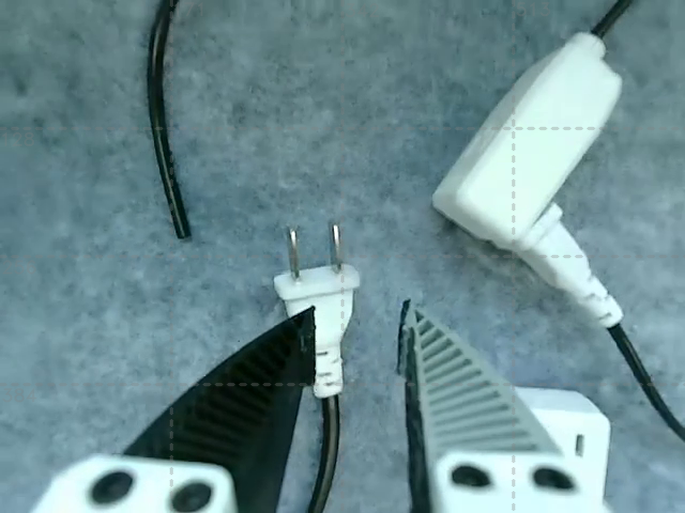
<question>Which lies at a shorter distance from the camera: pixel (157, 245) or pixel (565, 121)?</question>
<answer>pixel (565, 121)</answer>
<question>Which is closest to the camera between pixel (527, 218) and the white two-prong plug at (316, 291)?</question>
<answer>pixel (527, 218)</answer>
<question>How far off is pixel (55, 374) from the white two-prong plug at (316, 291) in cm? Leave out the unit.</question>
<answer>8.7</answer>
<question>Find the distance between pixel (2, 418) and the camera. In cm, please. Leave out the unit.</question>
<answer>15.2</answer>
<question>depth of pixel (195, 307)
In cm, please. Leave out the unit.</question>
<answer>14.8</answer>
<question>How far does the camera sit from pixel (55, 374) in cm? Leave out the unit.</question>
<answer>15.0</answer>
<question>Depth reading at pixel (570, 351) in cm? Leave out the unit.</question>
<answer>15.0</answer>
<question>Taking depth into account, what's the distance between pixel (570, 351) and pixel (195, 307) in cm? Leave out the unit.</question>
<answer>11.7</answer>
